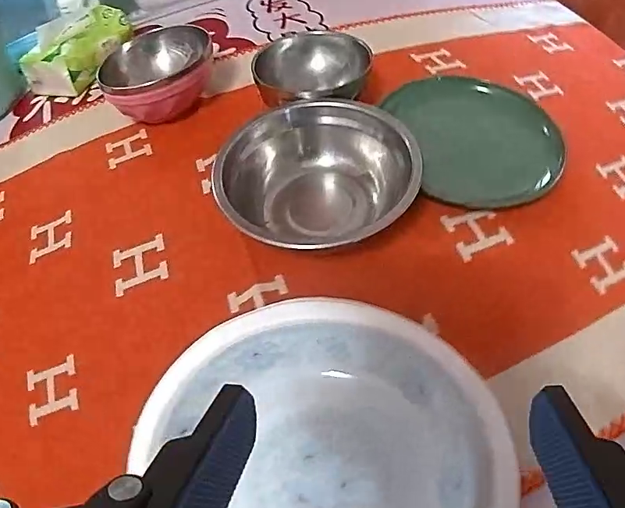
Question: Depth of the spot at <121, 309> from the viewer, in cm? Just the number.
Answer: 34.3

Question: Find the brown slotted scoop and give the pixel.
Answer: Not in view.

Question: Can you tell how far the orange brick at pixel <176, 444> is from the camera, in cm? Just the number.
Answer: Not in view.

Question: Depth of the pink bowl at pixel <158, 94> from the viewer, in cm? Just the number.
Answer: 41.2

Question: How far does the camera sit from the spot at <124, 100>, in cm? Just the number.
Answer: 41.2

